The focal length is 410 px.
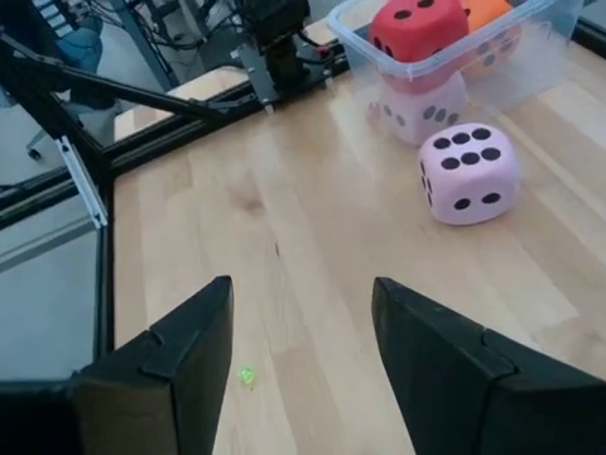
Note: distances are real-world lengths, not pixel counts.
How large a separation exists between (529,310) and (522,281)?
0.031m

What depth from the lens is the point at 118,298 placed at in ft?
1.753

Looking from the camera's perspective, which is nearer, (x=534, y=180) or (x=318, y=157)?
(x=534, y=180)

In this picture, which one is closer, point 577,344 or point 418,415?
point 418,415

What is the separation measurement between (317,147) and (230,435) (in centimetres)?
39.1

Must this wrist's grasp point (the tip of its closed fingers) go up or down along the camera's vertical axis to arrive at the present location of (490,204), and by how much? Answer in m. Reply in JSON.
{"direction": "up", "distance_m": 0.042}

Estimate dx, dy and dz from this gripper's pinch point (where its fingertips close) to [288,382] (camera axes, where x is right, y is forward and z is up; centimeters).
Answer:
(-1.7, 30.2, -13.7)

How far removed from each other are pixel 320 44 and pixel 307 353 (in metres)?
0.514

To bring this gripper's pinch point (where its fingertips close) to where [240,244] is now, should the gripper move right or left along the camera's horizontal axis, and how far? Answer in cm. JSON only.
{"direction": "left", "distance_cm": 8.4}

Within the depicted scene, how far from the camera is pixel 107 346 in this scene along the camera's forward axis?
1.611 ft

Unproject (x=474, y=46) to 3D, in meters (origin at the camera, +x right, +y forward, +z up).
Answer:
(0.168, 0.416, 0.179)

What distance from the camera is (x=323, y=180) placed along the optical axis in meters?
0.559

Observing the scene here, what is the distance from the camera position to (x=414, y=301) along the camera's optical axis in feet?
0.298

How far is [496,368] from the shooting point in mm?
64

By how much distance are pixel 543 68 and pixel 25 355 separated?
1.829 m

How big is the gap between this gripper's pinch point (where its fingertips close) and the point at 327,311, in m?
0.345

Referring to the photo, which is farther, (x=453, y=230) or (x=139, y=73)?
(x=139, y=73)

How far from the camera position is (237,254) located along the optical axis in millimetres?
524

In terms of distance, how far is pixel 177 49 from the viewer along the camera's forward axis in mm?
2204

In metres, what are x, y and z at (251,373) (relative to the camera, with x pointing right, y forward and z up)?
(-0.054, 0.426, -0.152)

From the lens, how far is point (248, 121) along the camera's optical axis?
0.681 meters

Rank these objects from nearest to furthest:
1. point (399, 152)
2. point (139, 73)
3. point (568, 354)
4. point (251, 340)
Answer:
1. point (568, 354)
2. point (251, 340)
3. point (399, 152)
4. point (139, 73)

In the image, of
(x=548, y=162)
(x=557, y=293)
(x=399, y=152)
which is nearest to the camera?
(x=557, y=293)

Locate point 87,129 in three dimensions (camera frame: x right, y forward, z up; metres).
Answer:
(-0.384, 0.698, 0.175)

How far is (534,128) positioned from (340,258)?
0.286 m

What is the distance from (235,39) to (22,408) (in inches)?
93.71

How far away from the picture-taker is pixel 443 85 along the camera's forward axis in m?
0.470
